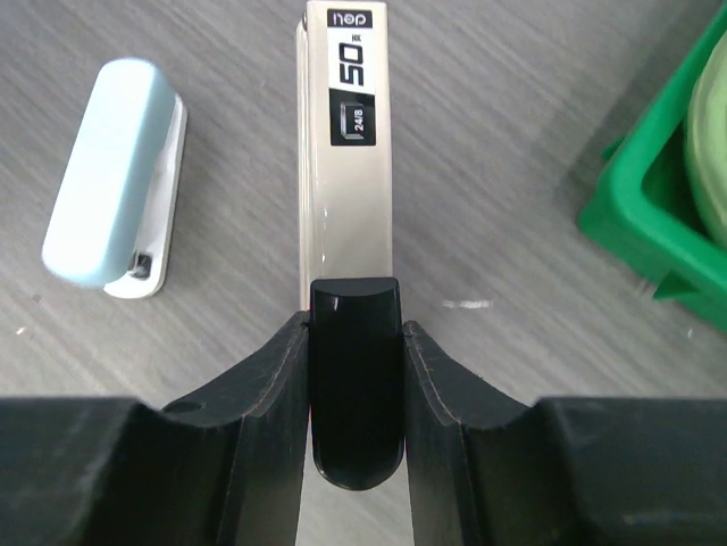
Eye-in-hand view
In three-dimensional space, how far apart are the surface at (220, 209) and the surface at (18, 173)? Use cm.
10.8
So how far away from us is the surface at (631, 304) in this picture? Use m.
0.222
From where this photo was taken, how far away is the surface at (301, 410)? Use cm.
12.1
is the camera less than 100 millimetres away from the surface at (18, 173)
no
